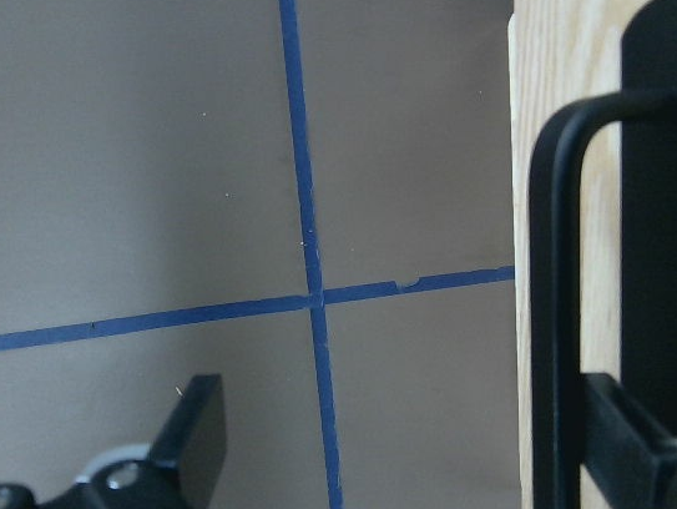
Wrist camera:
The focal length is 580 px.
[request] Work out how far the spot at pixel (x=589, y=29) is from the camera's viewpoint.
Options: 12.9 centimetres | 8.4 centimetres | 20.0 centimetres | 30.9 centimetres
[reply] 20.0 centimetres
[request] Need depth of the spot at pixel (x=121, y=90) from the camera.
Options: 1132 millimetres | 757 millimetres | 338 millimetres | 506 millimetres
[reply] 338 millimetres
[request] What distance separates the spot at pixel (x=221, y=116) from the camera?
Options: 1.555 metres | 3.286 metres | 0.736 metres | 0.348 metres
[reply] 0.348 metres
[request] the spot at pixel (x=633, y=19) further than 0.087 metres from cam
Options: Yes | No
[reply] Yes
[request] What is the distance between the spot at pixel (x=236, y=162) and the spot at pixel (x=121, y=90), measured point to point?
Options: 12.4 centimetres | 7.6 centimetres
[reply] 7.6 centimetres
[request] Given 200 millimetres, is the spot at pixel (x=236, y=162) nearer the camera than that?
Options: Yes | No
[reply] No
